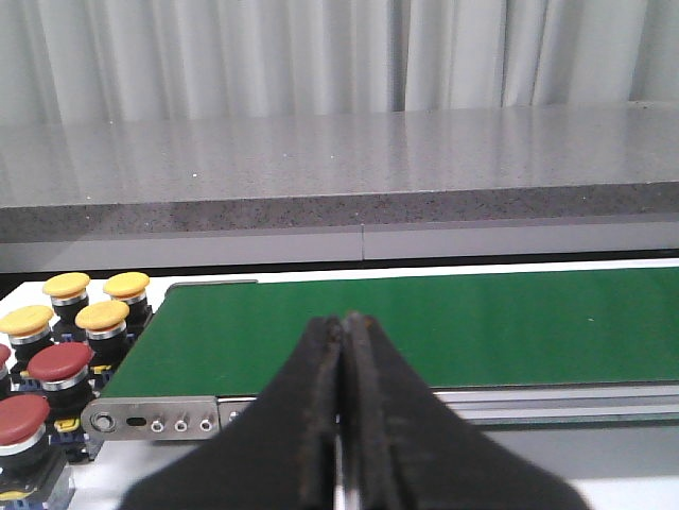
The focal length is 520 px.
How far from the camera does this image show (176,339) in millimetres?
382

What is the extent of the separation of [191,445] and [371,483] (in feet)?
1.117

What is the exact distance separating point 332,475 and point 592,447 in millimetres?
344

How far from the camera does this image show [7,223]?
0.609 m

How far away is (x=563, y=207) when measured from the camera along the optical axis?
58.6cm

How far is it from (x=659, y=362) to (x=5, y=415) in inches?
15.35

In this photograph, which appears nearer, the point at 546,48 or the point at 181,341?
the point at 181,341

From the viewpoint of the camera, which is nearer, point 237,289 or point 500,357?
point 500,357

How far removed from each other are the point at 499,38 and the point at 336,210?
0.620 metres

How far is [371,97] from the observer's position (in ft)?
3.511

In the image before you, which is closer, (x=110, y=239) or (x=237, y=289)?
(x=237, y=289)

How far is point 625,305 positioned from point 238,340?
29.2 cm

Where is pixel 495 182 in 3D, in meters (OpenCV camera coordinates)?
(0.178, -0.056, 0.597)

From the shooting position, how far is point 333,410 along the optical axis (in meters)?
0.090

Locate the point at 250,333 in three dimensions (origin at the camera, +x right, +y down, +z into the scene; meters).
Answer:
(-0.066, 0.075, 0.386)

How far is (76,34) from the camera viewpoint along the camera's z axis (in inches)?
40.87

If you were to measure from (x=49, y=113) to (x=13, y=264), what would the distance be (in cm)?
61.5

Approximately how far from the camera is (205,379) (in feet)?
1.093

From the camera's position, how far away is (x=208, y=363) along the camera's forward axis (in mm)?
351

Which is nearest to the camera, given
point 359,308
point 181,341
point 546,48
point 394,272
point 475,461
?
point 475,461

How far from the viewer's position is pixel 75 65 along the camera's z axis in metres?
1.065

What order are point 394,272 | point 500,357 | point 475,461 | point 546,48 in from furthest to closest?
point 546,48 → point 394,272 → point 500,357 → point 475,461

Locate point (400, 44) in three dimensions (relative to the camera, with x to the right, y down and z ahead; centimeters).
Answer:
(11.8, -36.8, 102.9)
